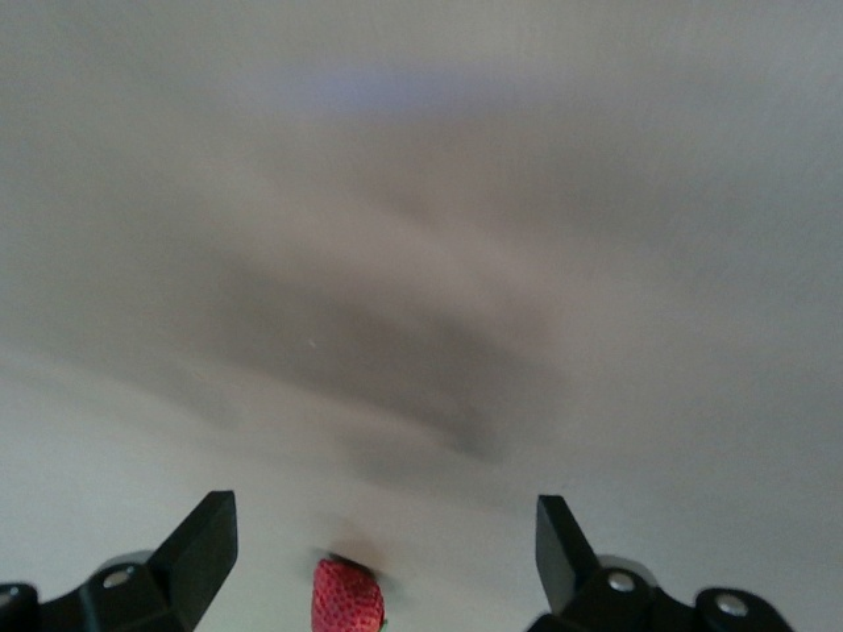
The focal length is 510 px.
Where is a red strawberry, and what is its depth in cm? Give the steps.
Position in the image: (347, 605)
Edge pixels: (312, 594), (381, 594)
Span in the image = 381 - 312 = 69 px
Real span ~ 2.9 cm
Distance from the camera = focal length * real span / span in the image = 510 * 2.9 / 69 = 21.4 cm
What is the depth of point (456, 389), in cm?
16.6
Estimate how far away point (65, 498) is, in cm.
24.1
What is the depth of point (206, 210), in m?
0.147
